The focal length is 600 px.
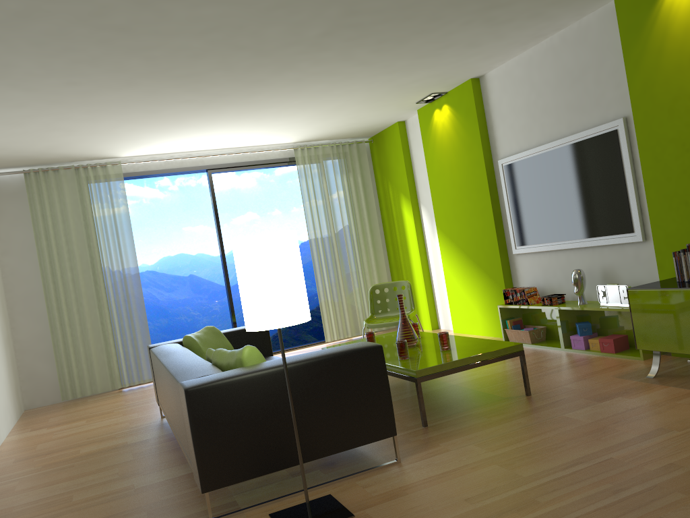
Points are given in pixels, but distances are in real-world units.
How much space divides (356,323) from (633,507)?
18.9 ft

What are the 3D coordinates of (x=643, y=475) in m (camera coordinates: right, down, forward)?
(1.24, 0.90, 2.48)

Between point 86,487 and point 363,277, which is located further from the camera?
point 363,277

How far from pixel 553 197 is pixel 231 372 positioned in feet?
11.6

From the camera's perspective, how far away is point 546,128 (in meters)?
5.25

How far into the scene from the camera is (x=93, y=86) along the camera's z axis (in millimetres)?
4428

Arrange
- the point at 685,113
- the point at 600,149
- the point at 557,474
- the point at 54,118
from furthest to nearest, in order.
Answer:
the point at 54,118 → the point at 600,149 → the point at 685,113 → the point at 557,474

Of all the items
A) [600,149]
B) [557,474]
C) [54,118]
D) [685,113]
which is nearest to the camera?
[557,474]

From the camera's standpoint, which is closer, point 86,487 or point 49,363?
point 86,487

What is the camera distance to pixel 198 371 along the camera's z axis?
3.11 meters

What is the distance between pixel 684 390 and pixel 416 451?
1646 mm

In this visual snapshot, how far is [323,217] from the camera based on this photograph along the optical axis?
307 inches

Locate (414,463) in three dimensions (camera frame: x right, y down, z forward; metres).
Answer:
(0.35, 1.04, 3.04)

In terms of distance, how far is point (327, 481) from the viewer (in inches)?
116

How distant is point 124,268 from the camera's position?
685cm

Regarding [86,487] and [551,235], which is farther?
[551,235]

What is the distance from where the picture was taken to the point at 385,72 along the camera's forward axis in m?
5.28

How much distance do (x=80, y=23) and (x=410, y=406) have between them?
10.3 feet

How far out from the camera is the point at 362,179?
8.03m

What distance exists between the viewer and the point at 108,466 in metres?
3.88

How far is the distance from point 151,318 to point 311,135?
285 inches

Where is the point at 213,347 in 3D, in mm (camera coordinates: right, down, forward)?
(-1058, 706, 4799)

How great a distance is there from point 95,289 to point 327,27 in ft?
14.1
